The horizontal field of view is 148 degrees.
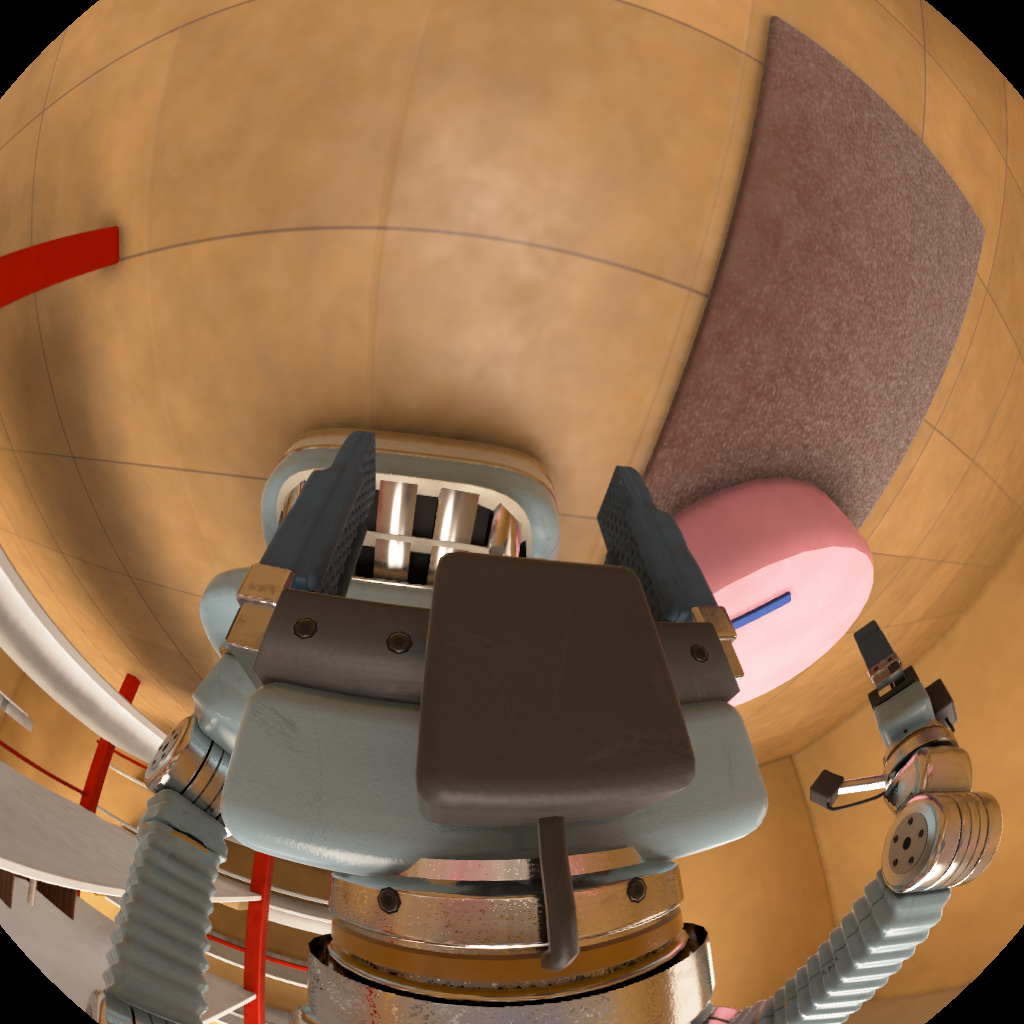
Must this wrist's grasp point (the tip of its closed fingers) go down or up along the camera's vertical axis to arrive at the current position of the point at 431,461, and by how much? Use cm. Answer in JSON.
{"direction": "up", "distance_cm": 5.3}

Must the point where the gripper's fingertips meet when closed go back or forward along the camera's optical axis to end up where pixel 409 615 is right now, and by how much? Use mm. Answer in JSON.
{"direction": "back", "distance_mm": 87}

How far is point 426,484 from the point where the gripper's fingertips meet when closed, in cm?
30.2

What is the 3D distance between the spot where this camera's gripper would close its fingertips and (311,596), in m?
0.10

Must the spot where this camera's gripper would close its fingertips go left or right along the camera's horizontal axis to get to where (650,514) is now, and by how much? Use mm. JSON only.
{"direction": "right", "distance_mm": 55}

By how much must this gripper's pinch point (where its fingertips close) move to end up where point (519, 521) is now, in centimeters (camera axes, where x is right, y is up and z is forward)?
(1.6, -2.6, 32.8)

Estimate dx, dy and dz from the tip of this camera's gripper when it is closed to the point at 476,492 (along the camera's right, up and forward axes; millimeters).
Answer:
(-34, 8, 298)

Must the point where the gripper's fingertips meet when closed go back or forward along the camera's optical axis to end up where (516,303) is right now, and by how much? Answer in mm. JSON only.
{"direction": "forward", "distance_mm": 314}

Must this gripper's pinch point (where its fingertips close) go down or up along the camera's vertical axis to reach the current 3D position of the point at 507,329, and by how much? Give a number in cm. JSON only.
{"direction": "up", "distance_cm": 23.1}

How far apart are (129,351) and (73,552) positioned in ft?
3.01

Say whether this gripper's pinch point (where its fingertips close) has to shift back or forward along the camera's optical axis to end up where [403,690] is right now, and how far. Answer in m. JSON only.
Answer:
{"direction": "back", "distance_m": 0.099}

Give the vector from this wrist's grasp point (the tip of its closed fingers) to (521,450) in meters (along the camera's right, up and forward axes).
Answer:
(0.022, 0.082, 0.456)

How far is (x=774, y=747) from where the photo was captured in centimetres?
228.8

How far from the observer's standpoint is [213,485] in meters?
0.62

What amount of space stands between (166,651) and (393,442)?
4.621 feet

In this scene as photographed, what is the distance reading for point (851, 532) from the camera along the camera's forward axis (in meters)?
0.53

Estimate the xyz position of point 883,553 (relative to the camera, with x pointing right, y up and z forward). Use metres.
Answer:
(1.165, -0.130, 0.852)

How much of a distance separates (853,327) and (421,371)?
2.382 feet

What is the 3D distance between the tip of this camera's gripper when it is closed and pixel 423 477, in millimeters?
348

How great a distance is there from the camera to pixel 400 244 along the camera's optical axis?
0.41 m
